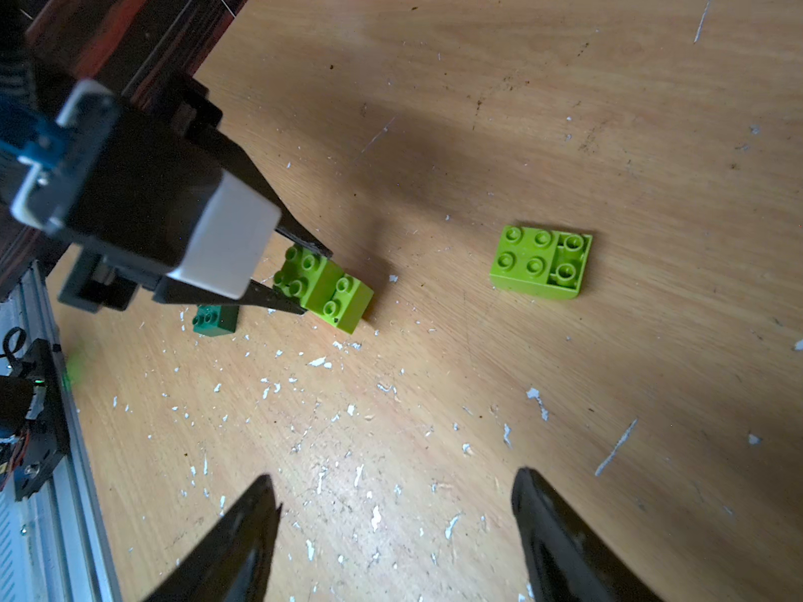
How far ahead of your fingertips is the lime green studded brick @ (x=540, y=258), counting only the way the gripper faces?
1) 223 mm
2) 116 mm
2

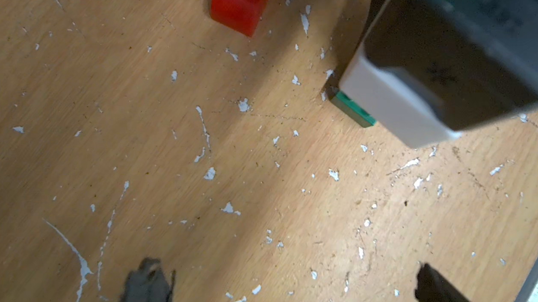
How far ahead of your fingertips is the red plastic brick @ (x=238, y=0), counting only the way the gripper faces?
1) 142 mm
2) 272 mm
1

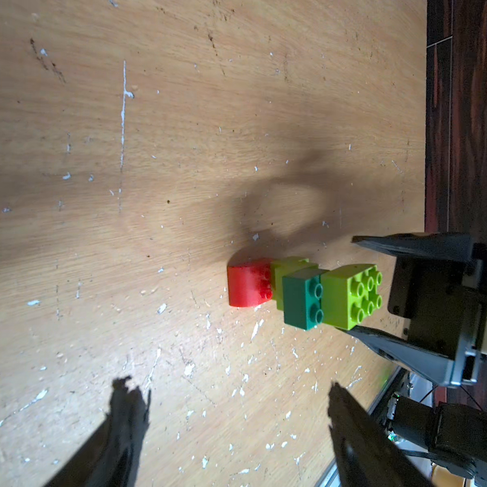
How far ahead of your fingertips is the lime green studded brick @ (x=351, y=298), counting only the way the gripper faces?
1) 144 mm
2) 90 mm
2

